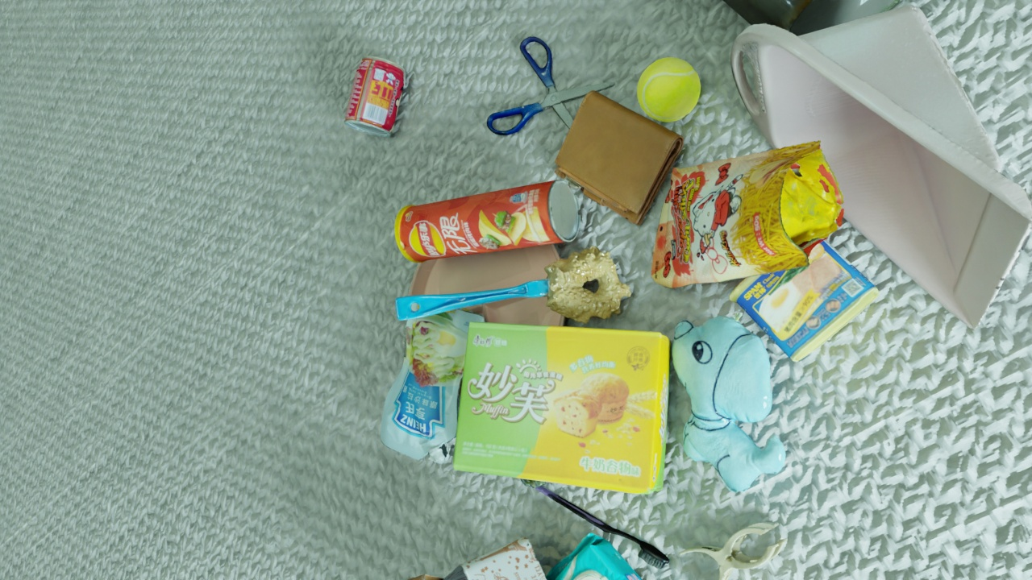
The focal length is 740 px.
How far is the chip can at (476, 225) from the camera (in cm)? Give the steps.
Edge pixels: (395, 233), (579, 209)
Physical size across the view ≈ 21.2 cm
Apparent size = √((579 − 395)² + (233 − 209)²) = 186 px
Depth = focal length × physical size ÷ apparent size = 740 × 21.2 ÷ 186 = 84.3 cm
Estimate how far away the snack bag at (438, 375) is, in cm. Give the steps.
Edge pixels: (449, 311), (412, 458)
Physical size across the view ≈ 18.0 cm
Apparent size = √((449 − 412)² + (458 − 311)²) = 152 px
Depth = focal length × physical size ÷ apparent size = 740 × 18.0 ÷ 152 = 87.6 cm
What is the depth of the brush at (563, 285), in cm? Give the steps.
Edge pixels: (399, 320), (614, 263)
Physical size across the view ≈ 24.1 cm
Apparent size = √((614 − 399)² + (320 − 263)²) = 222 px
Depth = focal length × physical size ÷ apparent size = 740 × 24.1 ÷ 222 = 80.3 cm
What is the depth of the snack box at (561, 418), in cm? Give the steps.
Edge pixels: (458, 407), (667, 407)
Physical size across the view ≈ 21.6 cm
Apparent size = 667 − 458 = 209 px
Depth = focal length × physical size ÷ apparent size = 740 × 21.6 ÷ 209 = 76.5 cm
